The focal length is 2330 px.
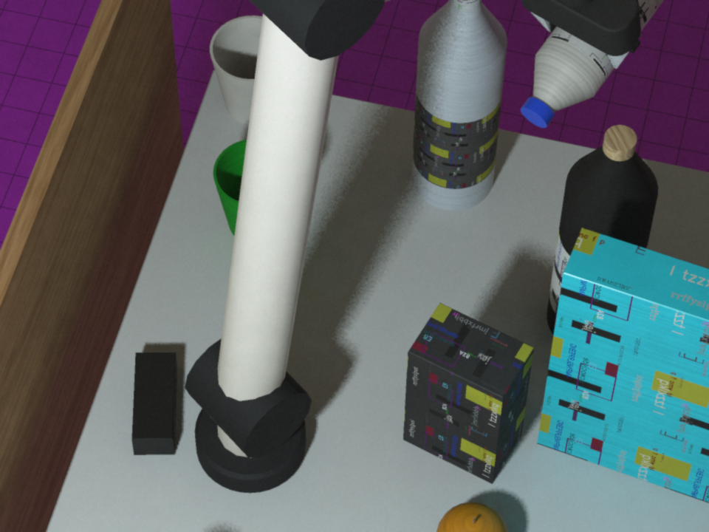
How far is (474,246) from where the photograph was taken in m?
2.454

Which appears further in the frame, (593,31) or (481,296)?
(481,296)

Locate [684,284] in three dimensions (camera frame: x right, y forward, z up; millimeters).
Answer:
(292, 2058, -17)

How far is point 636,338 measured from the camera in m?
2.102

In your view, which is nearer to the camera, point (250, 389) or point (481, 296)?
point (250, 389)

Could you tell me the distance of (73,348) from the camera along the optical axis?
241.9 cm

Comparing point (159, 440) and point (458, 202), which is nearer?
point (159, 440)

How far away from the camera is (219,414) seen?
2.207 metres

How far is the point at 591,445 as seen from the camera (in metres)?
2.285

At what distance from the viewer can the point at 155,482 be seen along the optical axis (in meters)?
2.296

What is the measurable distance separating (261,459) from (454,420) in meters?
0.194

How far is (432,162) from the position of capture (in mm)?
2419

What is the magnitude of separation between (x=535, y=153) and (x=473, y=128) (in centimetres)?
17.7

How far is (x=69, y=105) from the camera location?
2.240m

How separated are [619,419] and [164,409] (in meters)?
0.448

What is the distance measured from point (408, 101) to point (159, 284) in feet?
3.921

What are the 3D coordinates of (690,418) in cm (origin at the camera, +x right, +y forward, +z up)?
(31.5, 217.6, -14.3)
